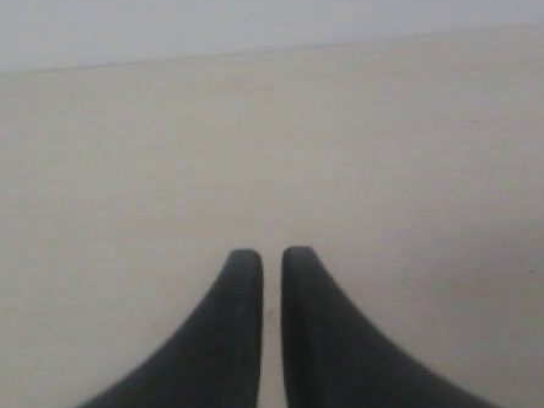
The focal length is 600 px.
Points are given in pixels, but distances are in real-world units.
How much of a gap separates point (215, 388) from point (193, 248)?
0.35m

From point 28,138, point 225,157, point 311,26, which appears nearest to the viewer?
point 225,157

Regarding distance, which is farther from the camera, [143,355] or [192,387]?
[143,355]

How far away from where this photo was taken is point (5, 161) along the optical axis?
1.763ft

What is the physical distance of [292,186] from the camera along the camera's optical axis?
18.16 inches

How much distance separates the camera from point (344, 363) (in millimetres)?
76

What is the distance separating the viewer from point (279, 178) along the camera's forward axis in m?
0.47

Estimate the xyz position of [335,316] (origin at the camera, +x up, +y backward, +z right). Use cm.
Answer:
(-1.6, -9.0, 0.9)

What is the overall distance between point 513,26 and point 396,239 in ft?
1.27

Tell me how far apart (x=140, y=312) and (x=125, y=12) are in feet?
1.30

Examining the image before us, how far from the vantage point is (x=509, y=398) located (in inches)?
11.94

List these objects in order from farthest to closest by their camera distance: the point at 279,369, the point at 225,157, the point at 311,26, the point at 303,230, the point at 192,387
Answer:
1. the point at 311,26
2. the point at 225,157
3. the point at 303,230
4. the point at 279,369
5. the point at 192,387

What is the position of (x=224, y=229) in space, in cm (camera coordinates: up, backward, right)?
(-1.8, -42.8, -3.4)

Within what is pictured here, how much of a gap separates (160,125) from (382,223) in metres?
0.25

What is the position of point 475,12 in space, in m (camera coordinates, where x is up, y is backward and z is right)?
(0.209, -0.649, 0.223)

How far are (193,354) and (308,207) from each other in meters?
0.36

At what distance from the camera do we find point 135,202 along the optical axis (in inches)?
18.39

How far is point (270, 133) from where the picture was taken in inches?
20.83

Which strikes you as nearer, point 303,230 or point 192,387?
point 192,387

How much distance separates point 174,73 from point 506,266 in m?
0.42

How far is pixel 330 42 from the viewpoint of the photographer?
0.67 m

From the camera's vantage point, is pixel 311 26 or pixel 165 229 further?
pixel 311 26

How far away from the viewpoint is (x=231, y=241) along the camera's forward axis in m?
0.42
